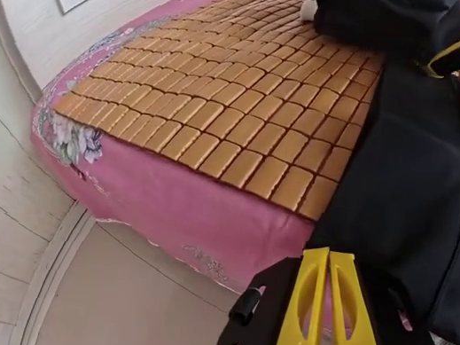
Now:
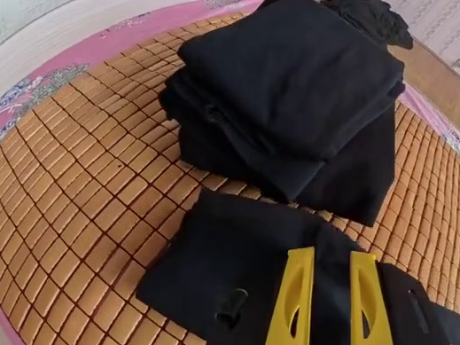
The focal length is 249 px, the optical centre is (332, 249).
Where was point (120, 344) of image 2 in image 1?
[307, 135]
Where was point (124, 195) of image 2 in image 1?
[277, 55]
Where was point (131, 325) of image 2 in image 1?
[316, 121]
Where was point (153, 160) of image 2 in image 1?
[293, 39]
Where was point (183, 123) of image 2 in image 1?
out of view
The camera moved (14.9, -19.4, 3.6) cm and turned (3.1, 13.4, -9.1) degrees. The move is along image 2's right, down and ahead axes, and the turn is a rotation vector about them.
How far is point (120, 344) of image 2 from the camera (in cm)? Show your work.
In image 1: (307, 135)
Lens distortion: too large to triangulate
Depth by eye ≈ 18.0 cm
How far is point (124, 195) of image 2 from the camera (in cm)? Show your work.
In image 1: (277, 55)
Lens distortion: too large to triangulate
Depth by eye ≈ 22.8 cm
